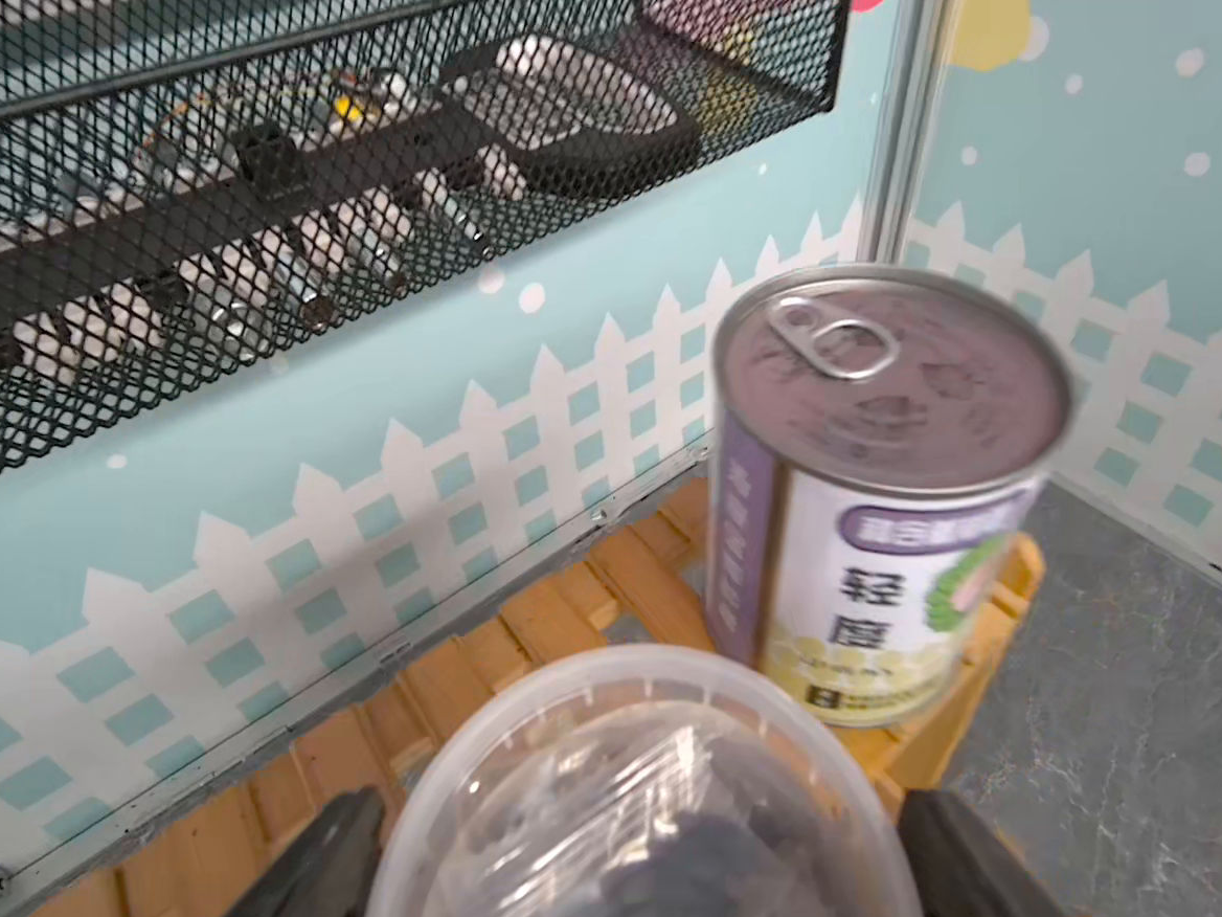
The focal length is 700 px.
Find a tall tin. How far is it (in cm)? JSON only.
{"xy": [891, 384], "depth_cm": 14.9}
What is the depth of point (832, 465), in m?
0.133
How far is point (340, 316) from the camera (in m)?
0.230
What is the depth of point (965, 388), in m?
0.146
